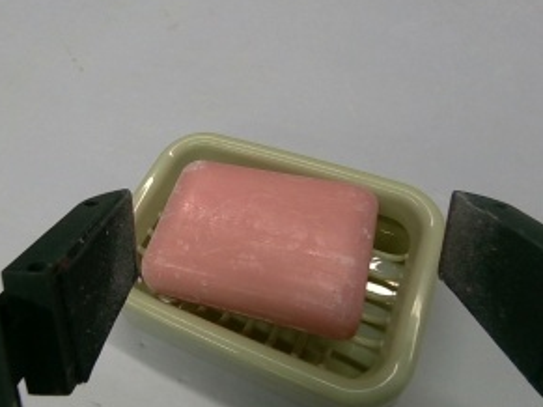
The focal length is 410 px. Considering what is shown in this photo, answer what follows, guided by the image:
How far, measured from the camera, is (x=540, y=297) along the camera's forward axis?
0.240 ft

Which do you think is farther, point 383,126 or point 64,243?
point 383,126

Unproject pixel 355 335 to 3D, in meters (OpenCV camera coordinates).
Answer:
(0.026, 0.042, 0.130)

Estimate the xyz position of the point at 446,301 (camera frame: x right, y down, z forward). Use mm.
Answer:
(70, 39, 166)

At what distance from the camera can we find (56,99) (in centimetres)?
25.7

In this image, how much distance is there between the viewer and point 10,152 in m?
0.236

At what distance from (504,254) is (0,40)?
1.195 ft

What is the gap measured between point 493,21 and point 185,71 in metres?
0.195

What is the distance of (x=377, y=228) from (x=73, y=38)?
0.863ft

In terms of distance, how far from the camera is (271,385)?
140mm

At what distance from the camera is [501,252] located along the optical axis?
82 millimetres

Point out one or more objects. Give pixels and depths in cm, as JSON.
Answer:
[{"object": "pale green soap dish", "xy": [417, 264], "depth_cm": 14.3}]

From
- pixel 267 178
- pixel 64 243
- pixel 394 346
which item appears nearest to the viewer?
pixel 64 243

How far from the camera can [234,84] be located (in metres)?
0.247

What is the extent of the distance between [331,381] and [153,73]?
0.216 meters

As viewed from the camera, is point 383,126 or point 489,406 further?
point 383,126

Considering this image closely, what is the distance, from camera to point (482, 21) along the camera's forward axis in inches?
10.07

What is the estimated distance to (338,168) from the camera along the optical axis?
0.167 m
